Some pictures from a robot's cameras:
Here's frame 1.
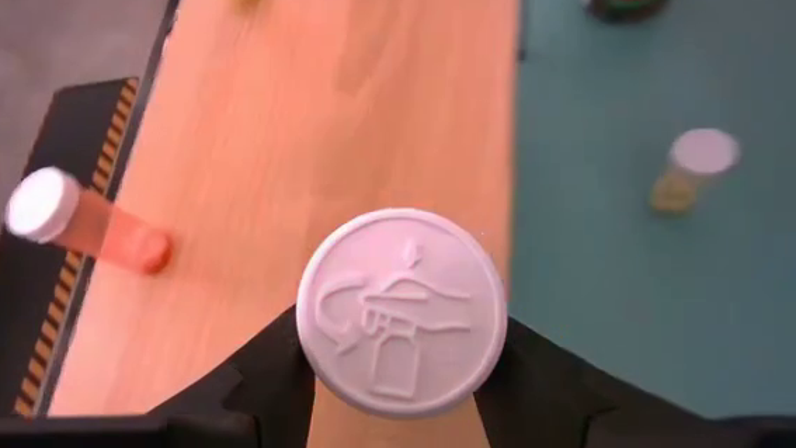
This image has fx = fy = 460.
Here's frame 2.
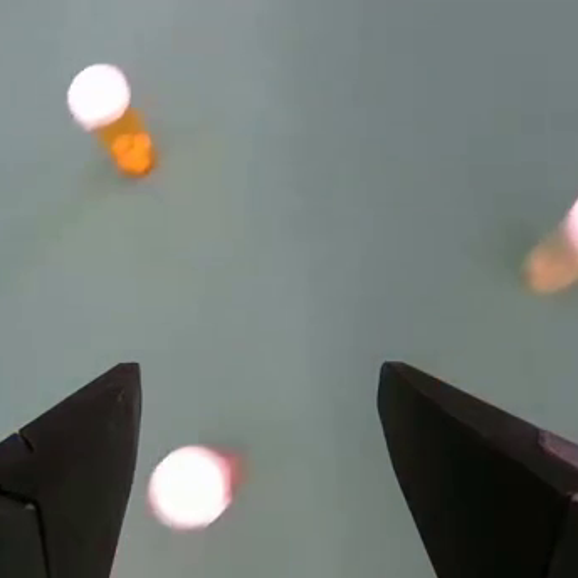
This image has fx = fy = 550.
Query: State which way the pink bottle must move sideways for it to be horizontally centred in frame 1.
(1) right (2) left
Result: (1)
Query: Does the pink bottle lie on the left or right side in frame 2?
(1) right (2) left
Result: (2)
